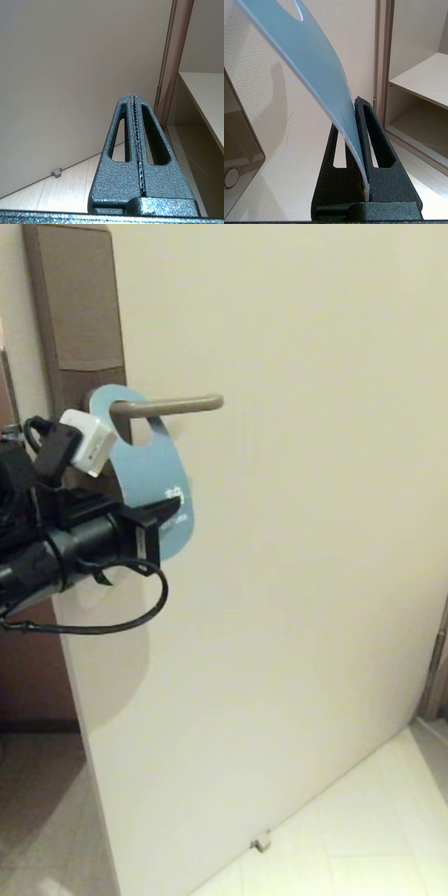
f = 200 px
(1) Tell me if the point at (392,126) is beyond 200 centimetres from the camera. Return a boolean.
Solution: false
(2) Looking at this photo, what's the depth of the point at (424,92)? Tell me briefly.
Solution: About 95.0 centimetres from the camera.
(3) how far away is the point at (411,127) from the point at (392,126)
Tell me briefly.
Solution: Straight line: 11.3 centimetres.
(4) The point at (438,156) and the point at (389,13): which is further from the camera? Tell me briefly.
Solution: I'd go with the point at (438,156).
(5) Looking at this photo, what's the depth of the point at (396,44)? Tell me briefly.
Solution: Roughly 94.6 centimetres.
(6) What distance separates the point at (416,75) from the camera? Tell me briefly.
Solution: Close to 105.8 centimetres.
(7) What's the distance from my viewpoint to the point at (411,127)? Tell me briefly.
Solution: Roughly 124.6 centimetres from the viewpoint.
